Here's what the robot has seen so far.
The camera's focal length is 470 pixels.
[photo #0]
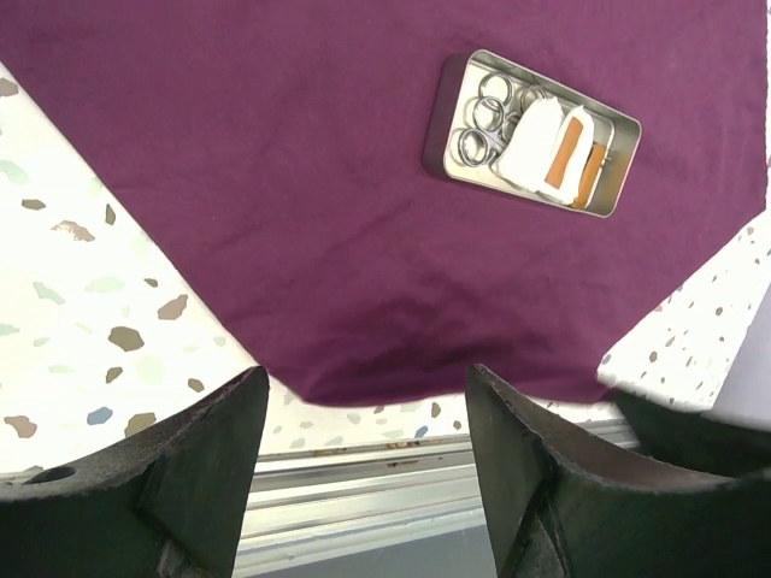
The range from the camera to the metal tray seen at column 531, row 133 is 14.6 in.
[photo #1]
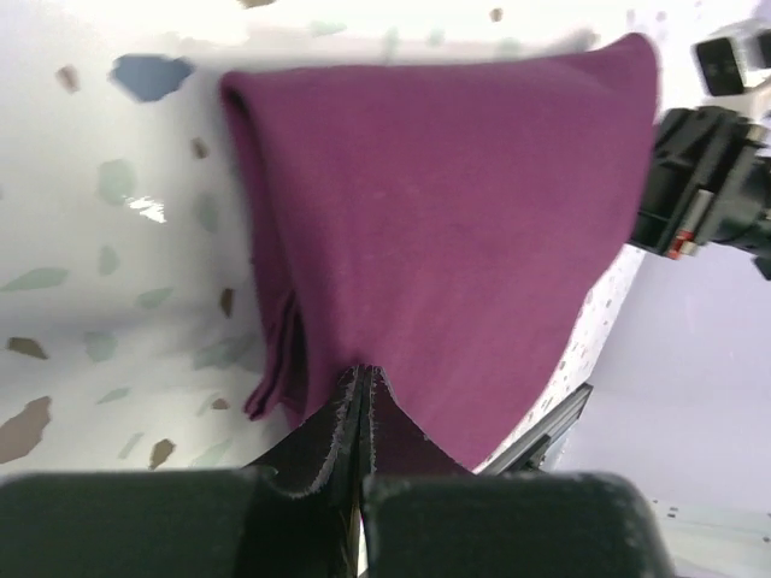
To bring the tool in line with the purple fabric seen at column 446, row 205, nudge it right.
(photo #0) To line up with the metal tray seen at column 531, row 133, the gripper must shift right.
